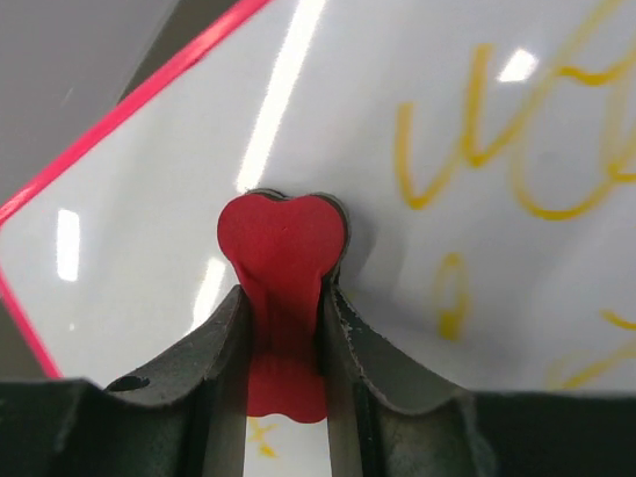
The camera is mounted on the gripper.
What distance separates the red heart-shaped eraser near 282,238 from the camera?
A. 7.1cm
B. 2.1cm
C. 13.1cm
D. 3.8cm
C.

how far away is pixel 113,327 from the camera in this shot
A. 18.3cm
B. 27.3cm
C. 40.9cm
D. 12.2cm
A.

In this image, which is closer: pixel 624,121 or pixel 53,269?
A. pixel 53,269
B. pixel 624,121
B.

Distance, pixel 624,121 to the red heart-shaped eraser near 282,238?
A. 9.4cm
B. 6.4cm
A.

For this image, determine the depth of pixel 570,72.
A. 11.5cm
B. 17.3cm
A.

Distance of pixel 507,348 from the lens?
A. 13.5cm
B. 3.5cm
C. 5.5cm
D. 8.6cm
A.

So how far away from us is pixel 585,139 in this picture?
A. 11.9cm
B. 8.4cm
A.

